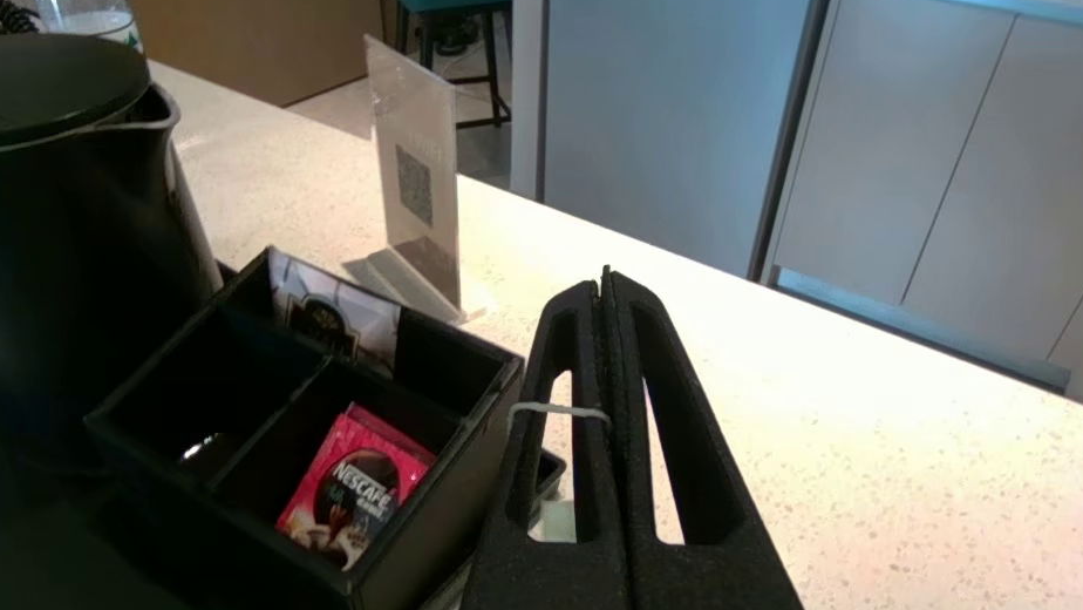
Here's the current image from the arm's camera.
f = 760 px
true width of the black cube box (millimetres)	179
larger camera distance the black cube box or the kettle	black cube box
